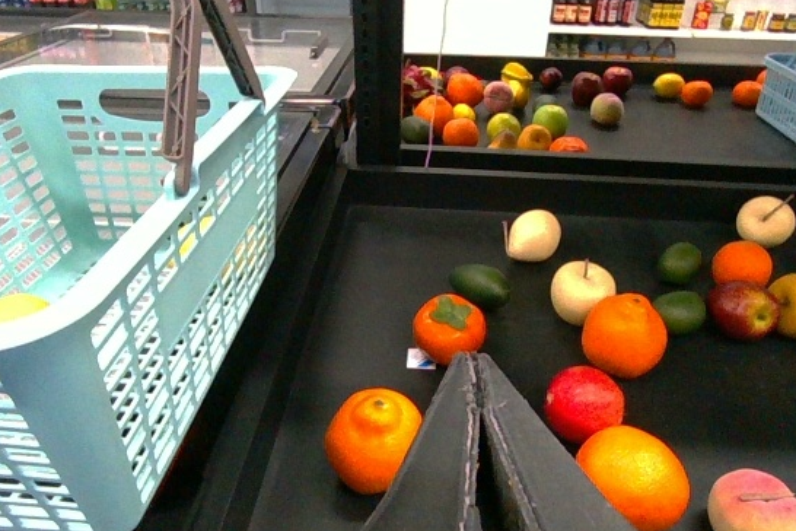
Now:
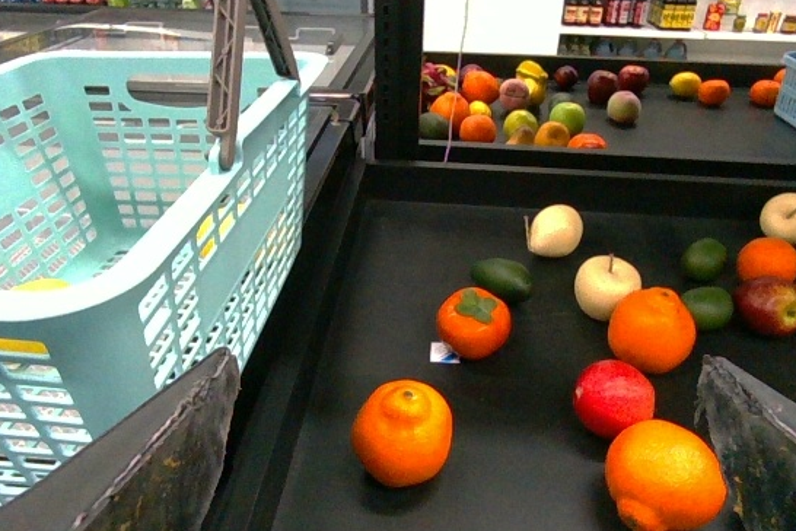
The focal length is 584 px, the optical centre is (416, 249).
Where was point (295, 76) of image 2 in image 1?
[259, 96]
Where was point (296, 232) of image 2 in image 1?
[269, 244]
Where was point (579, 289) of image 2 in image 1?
[555, 294]
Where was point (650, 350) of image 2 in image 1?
[622, 356]
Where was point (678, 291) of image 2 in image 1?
[650, 296]
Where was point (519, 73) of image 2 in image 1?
[504, 75]
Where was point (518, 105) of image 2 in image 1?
[502, 108]
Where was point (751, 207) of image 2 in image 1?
[728, 210]
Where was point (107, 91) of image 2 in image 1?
[80, 105]
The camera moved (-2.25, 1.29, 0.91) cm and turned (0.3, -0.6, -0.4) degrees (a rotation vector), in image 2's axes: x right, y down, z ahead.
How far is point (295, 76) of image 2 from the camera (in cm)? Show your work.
Same point in image 1: (259, 96)
Lens distortion: small
Corrected for the turn = (259, 96) rotated by (-0.3, 0.6, 0.4) degrees = (267, 99)
Parallax in x = 267 - 295 = -28 px
Pixels from centre = 267 - 416 = -149 px
Depth = (focal length · move right - pixels from centre · move ahead) / parallax = (584 · (-2.25) - (-149) · 0.91) / (-28) = (-1314 - (-135.59)) / (-28) = -1178.41 / (-28) = 42.1 cm
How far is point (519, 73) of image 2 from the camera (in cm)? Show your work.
Same point in image 1: (504, 75)
Lens distortion: small
Corrected for the turn = (504, 75) rotated by (-0.3, 0.6, 0.4) degrees = (511, 79)
Parallax in x = 511 - 519 = -8 px, too small to triangulate
Estimated depth ≈ 169.8 cm
